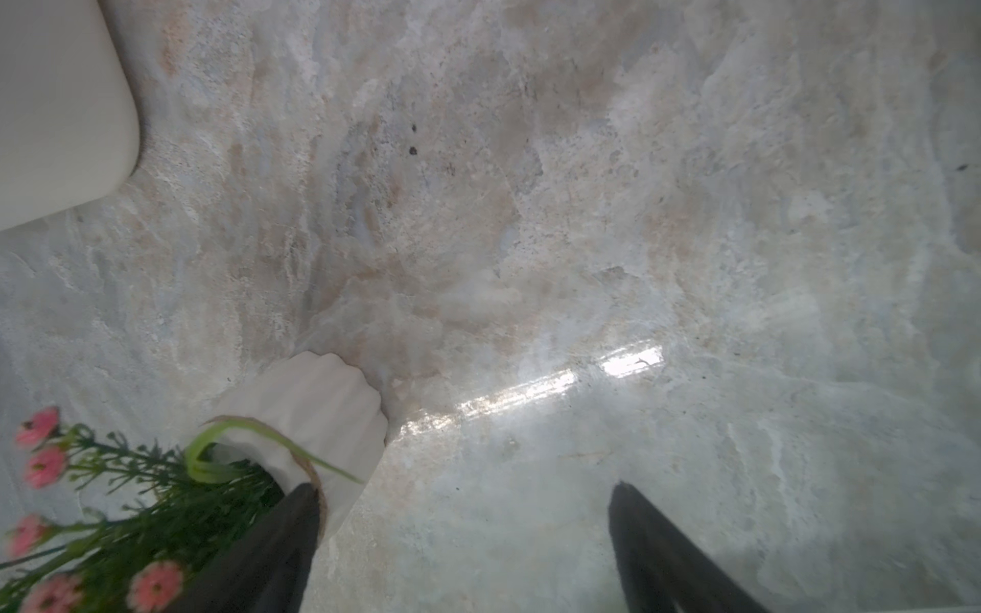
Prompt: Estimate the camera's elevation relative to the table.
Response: It's 200 mm up.

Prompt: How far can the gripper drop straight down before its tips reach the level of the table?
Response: The tips are 125 mm up.

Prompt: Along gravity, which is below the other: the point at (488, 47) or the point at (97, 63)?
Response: It's the point at (488, 47).

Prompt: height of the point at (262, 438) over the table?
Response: It's 79 mm up.

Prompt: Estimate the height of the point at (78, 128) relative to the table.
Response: Its height is 45 mm.

